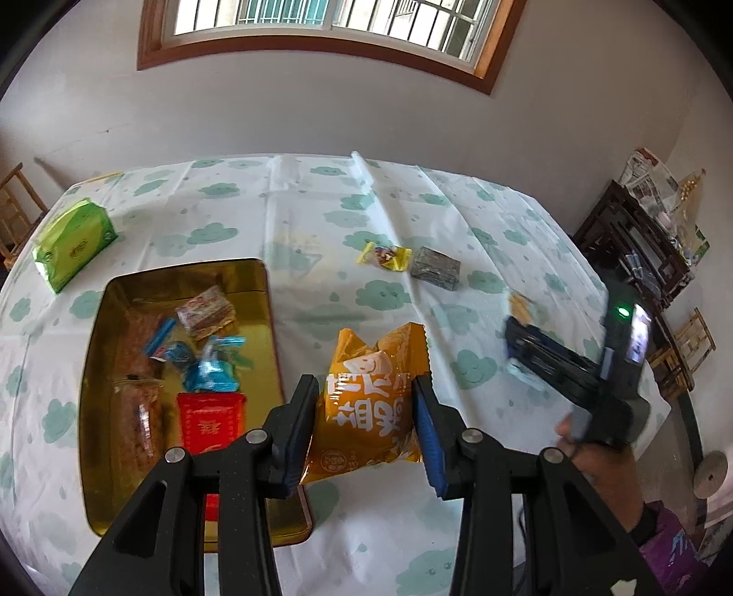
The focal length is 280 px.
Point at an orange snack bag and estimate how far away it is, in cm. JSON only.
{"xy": [362, 425], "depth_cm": 9.8}
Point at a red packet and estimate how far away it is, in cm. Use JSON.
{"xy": [212, 419], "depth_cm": 18.6}
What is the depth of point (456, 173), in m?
1.306
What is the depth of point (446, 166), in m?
1.267
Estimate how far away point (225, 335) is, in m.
0.248
